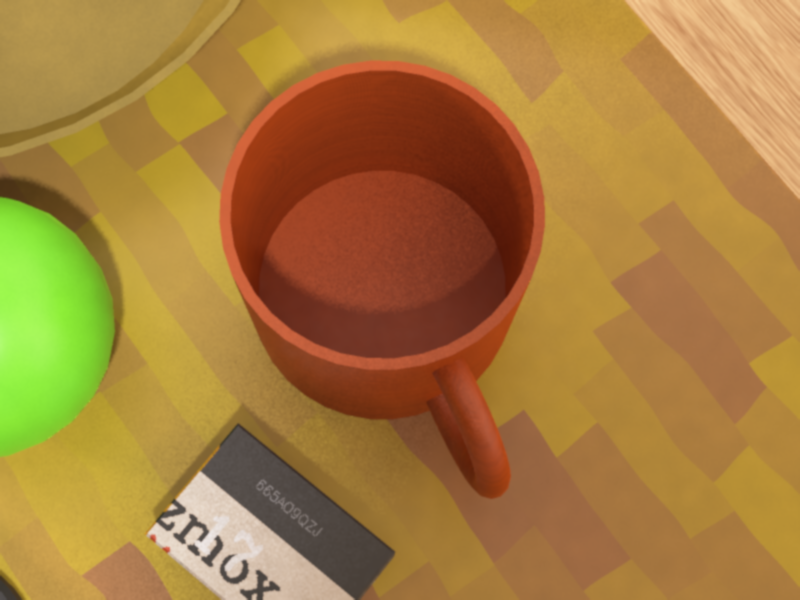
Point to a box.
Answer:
[266,530]

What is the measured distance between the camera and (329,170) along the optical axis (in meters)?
0.40

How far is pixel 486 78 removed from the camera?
428 millimetres

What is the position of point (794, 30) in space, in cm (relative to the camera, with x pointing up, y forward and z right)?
(25.9, 116.0, 37.9)

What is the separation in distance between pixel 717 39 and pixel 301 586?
0.93 m

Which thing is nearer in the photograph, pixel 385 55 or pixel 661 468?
pixel 661 468

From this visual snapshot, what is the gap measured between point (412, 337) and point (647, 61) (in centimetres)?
13.2

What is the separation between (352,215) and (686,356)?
0.12 m

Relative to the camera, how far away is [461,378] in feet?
1.07

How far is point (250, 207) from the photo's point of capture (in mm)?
361

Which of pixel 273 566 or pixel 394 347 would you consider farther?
pixel 394 347

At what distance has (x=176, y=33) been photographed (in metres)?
0.43

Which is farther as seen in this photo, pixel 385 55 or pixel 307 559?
pixel 385 55

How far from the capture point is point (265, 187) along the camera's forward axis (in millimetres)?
369

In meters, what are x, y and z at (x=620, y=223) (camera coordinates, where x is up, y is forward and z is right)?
(0.026, 0.415, 0.076)

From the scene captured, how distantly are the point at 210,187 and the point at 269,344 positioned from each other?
83mm

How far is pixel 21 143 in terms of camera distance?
0.37 metres

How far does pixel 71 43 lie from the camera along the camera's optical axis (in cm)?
42.4
